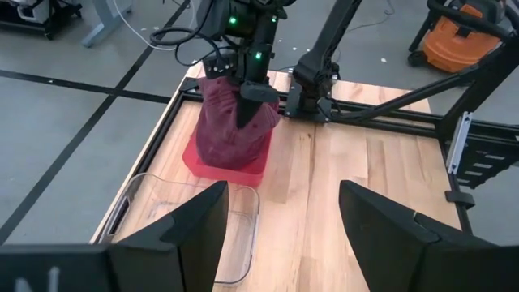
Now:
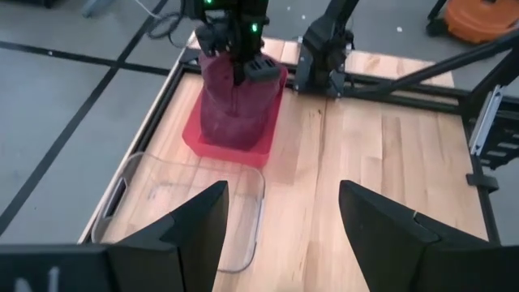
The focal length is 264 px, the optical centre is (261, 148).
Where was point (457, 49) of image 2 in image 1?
[435, 78]
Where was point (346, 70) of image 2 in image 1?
[333, 97]
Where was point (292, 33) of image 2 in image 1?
[283, 64]
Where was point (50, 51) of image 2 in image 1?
[51, 79]
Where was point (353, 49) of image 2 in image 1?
[338, 79]
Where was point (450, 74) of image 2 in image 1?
[426, 100]
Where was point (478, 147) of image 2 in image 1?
[454, 166]
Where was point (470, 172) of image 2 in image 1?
[448, 189]
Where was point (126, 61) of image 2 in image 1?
[125, 89]
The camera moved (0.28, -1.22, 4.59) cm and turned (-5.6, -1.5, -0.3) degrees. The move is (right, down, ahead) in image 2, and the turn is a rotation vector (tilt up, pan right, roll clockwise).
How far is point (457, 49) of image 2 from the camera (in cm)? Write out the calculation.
Match in image 1: (435, 78)
Lens distortion: small
Without the rotation = (435, 78) rotated by (5.6, 1.5, 0.3) degrees = (451, 49)
Parallax in x = 451 - 457 = -6 px, too small to triangulate
Estimated depth ~ 214.4 cm
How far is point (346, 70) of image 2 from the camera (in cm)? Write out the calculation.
Match in image 1: (333, 97)
Lens distortion: small
Without the rotation = (333, 97) rotated by (5.6, 1.5, 0.3) degrees = (343, 70)
Parallax in x = 343 - 346 = -3 px, too small to triangulate
Estimated depth ~ 73.6 cm
